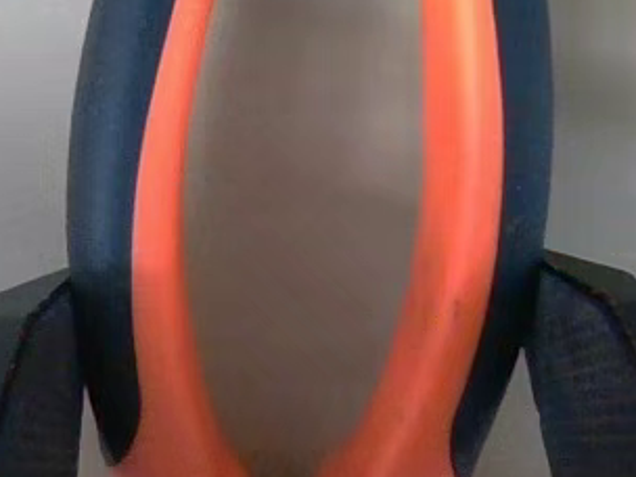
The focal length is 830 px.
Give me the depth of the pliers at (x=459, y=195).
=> It's about 8.6 centimetres away.
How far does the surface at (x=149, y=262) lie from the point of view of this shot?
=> It's about 8.2 centimetres away.
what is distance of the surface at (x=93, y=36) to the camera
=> Maybe 8.5 centimetres.
